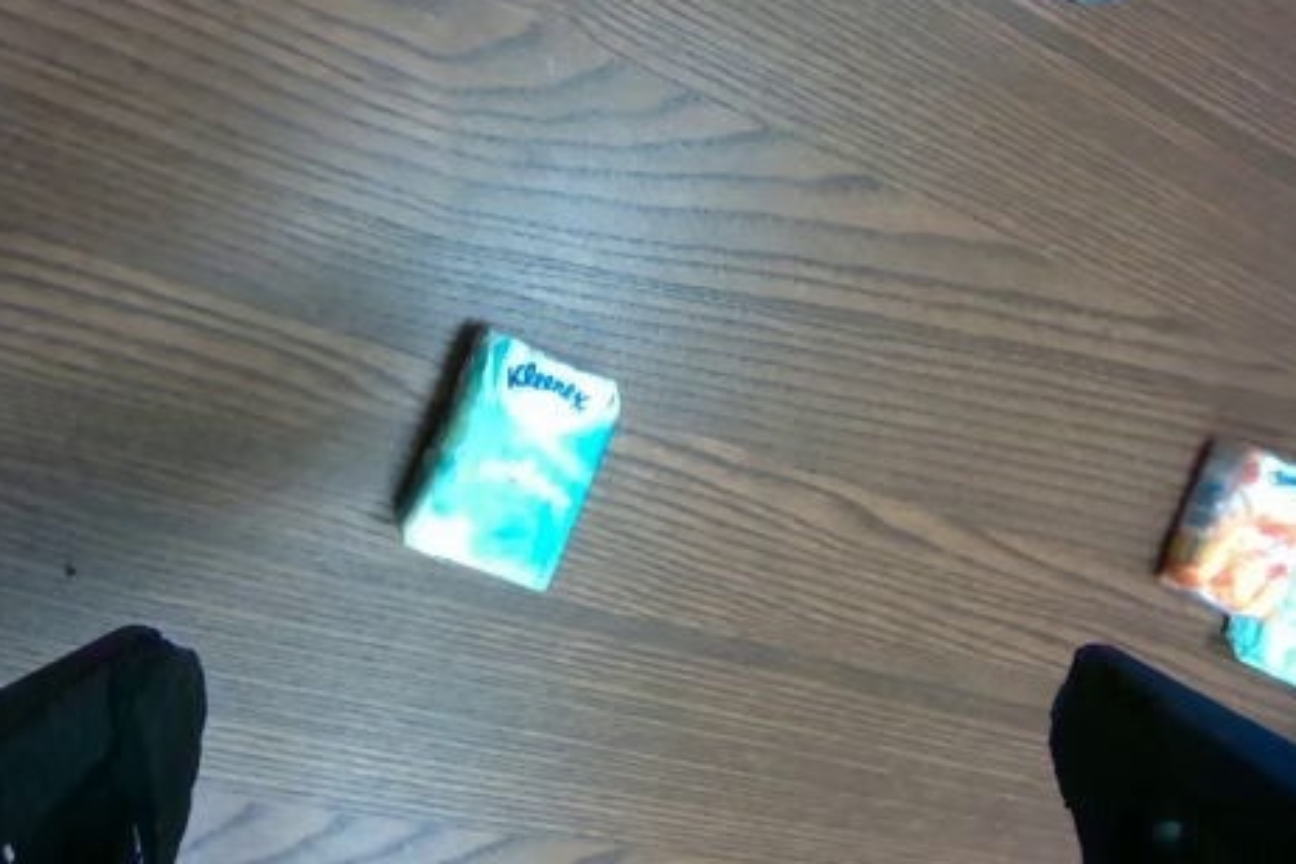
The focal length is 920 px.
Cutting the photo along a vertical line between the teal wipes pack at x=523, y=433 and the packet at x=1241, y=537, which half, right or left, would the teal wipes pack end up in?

Left.

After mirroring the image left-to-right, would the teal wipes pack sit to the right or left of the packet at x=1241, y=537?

Right.

